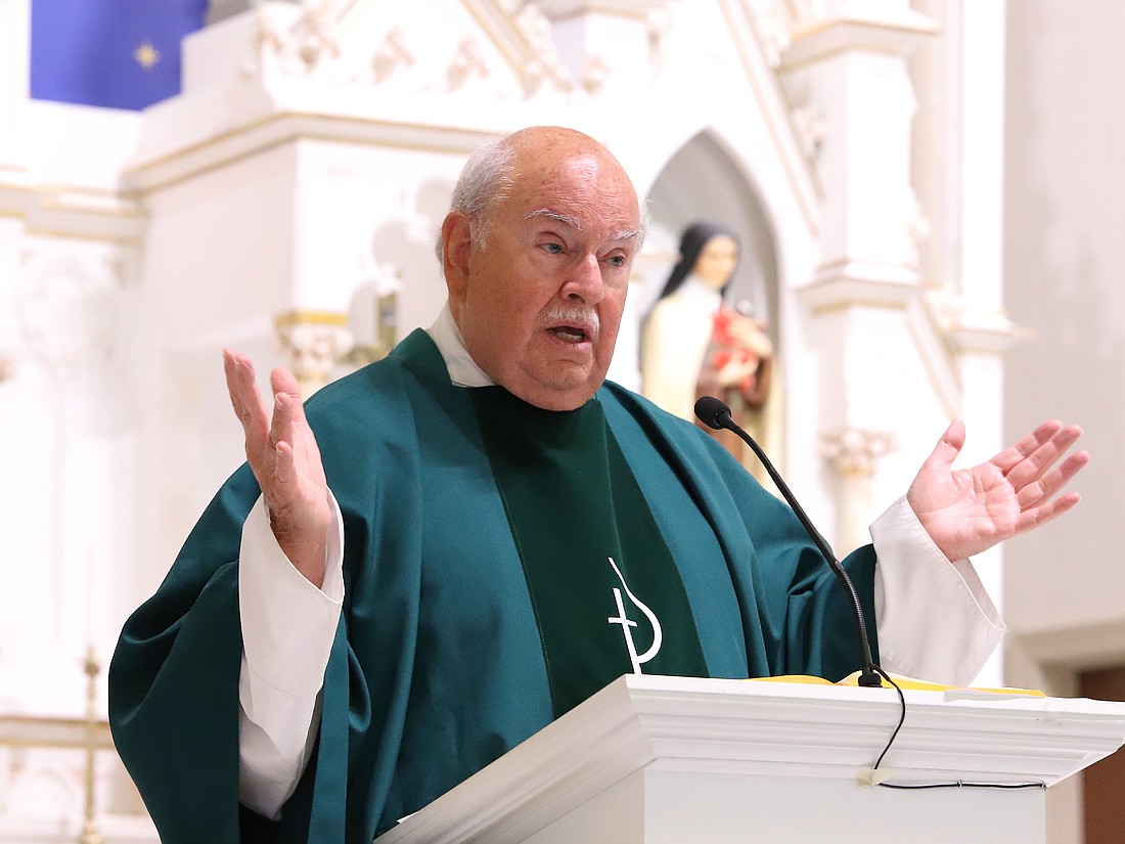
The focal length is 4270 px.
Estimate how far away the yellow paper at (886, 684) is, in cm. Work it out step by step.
Opposite edges: (772, 677), (1044, 693)
True size ≈ 35.1 cm
Size in the image = √((1044 - 772)² + (693 - 677)²) = 272 px
Distance = focal length × true size / size in the image = 4270 × 35.1 / 272 = 551.0 cm
